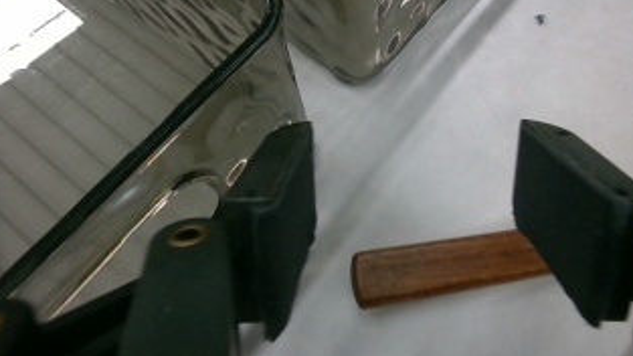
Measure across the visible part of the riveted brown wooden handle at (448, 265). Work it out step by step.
Real size: about 1.4 cm
Edges: (444, 242), (453, 292)
Apparent size = sqrt((453 - 444)^2 + (292 - 242)^2) = 51 px
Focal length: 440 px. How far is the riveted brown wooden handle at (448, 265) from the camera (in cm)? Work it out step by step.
Distance = focal length * real size / apparent size = 440 * 1.4 / 51 = 12.1 cm
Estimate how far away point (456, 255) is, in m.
0.13
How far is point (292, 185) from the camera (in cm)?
7.5
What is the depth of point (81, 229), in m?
0.07
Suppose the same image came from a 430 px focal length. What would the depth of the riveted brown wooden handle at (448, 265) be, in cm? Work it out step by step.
Distance = focal length * real size / apparent size = 430 * 1.4 / 51 = 11.8 cm
